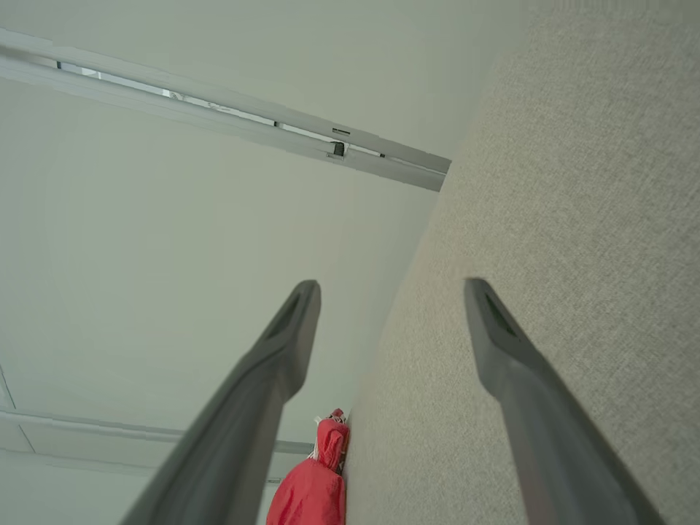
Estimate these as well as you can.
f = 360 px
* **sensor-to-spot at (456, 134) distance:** 580 millimeters
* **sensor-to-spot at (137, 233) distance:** 708 millimeters
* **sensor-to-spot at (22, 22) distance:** 533 millimeters
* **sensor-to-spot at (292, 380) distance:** 87 millimeters
